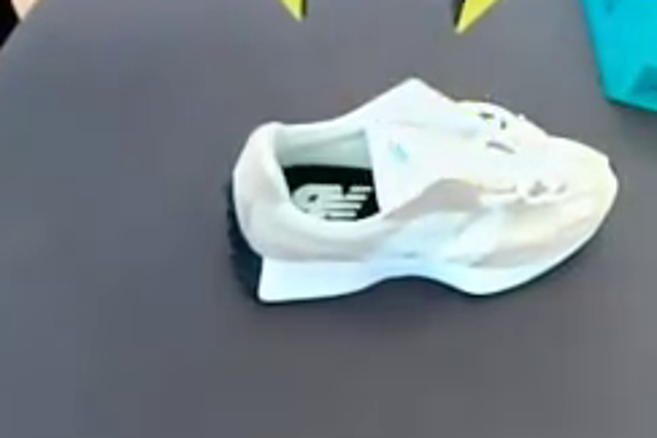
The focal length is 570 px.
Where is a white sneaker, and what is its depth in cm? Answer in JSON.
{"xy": [433, 187], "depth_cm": 31.7}
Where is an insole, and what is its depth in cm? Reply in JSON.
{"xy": [325, 193], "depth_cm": 38.7}
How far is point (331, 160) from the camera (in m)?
0.38
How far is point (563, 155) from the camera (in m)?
0.39
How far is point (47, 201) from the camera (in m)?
0.42
